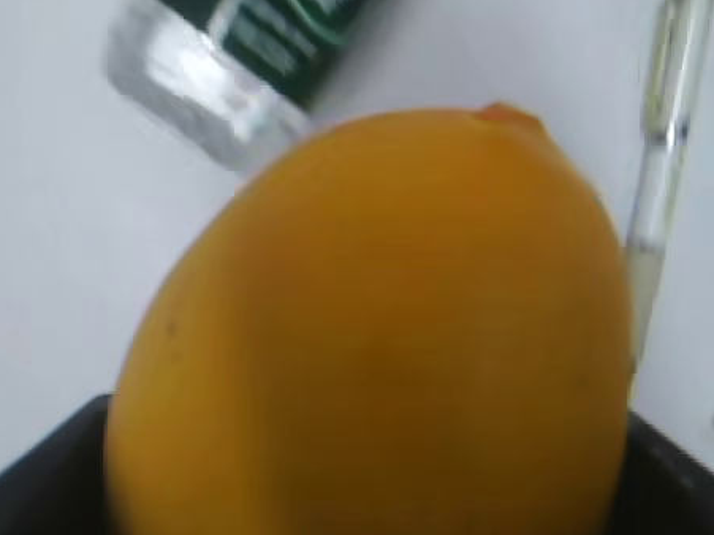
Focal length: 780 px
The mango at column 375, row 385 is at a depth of 8.0 cm.
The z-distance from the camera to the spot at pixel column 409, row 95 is 27.2 cm.
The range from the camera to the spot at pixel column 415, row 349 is 8.1 cm.
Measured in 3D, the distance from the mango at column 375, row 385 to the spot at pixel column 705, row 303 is 24.1 cm.
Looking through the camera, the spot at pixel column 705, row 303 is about 28.7 cm away.
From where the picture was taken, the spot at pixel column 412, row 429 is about 7.9 cm away.
